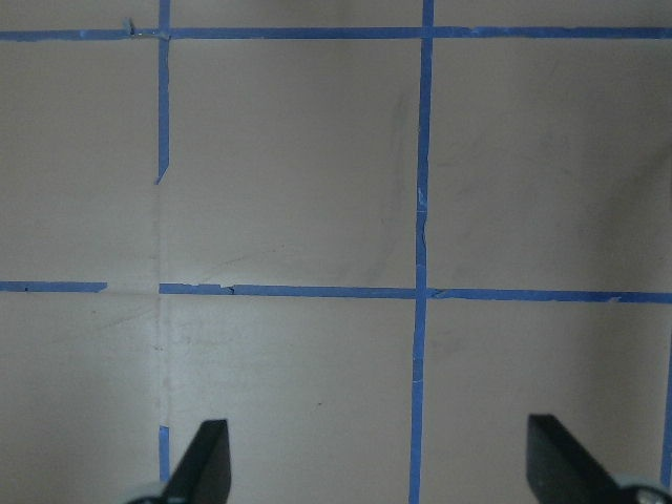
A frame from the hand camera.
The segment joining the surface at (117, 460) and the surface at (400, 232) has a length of 36 cm.
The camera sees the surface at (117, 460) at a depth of 49 cm.
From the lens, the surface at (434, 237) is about 46 cm away.
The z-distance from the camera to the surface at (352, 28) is 45 cm.
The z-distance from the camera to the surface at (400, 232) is 46 cm.
